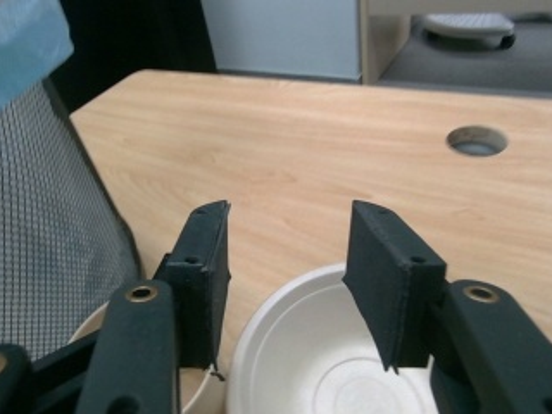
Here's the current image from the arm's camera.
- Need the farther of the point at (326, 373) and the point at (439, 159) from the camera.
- the point at (439, 159)
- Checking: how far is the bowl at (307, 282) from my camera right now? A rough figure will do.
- 0.22 m
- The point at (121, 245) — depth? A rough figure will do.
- 0.28 m
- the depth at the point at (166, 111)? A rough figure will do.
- 0.52 m
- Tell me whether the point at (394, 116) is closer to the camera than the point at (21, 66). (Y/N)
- N
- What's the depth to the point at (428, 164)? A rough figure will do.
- 0.35 m
